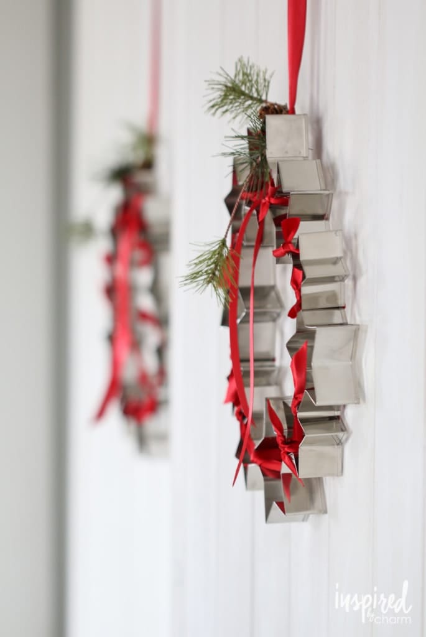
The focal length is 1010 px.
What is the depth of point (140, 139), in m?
1.121
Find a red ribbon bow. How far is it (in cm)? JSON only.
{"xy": [283, 440], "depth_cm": 68.9}
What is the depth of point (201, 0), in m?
0.900
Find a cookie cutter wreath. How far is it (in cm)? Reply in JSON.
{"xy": [257, 301], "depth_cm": 76.0}
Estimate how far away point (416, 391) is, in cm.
62.3
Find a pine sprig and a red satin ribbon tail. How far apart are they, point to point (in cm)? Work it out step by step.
Pine sprig: at (250, 152), depth ≈ 72.3 cm
Red satin ribbon tail: at (251, 347), depth ≈ 69.4 cm
Gap in the image plane ≈ 13.9 cm
Depth gap = 72.3 − 69.4 = 2.9 cm
Total distance = √(gap in the image plane² + depth gap²) = √(13.9² + 2.9²) = 14.2 cm
